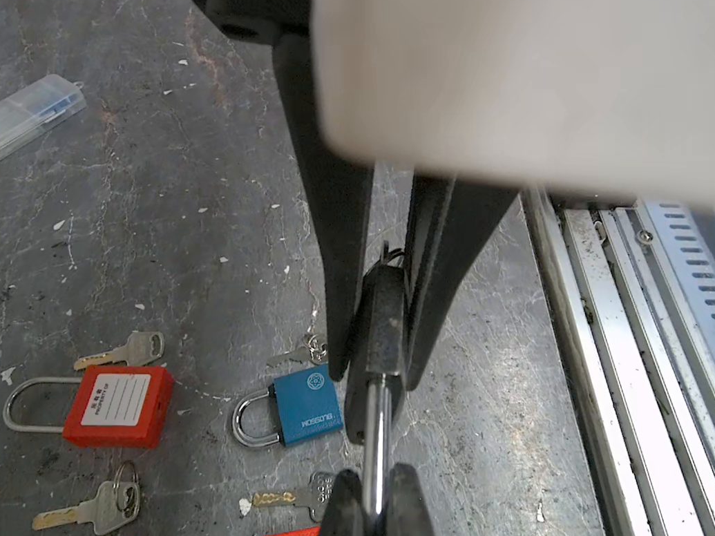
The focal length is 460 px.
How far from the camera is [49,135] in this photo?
1.360 feet

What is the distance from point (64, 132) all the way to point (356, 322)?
0.417 m

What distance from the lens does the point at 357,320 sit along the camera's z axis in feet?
0.371

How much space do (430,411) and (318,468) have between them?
0.073 m

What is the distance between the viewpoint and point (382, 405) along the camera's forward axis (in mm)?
91

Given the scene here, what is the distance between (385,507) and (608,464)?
0.247 meters

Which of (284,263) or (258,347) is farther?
(284,263)

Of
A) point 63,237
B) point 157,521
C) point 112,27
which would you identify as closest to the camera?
point 157,521

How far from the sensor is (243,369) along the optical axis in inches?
11.93

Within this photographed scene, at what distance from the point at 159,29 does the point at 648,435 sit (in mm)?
570

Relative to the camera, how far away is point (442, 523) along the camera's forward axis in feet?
0.845

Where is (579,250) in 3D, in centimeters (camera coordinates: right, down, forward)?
(17.4, -1.4, 35.5)

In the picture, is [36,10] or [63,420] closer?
[63,420]

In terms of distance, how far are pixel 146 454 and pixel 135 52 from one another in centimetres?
39.0

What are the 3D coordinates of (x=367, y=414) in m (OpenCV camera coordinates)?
(0.002, 0.026, 0.091)

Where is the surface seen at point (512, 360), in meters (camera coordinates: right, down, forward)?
(0.104, 0.056, 0.307)

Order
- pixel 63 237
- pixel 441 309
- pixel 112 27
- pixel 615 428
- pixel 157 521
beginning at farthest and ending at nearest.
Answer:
pixel 112 27 → pixel 63 237 → pixel 615 428 → pixel 157 521 → pixel 441 309

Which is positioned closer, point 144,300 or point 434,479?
point 434,479

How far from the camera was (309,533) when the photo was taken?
0.238 meters

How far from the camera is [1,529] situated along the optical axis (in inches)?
10.10

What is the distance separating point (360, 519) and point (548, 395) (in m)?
0.249

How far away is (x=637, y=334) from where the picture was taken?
1.053 feet

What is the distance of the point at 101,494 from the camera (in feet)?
0.855
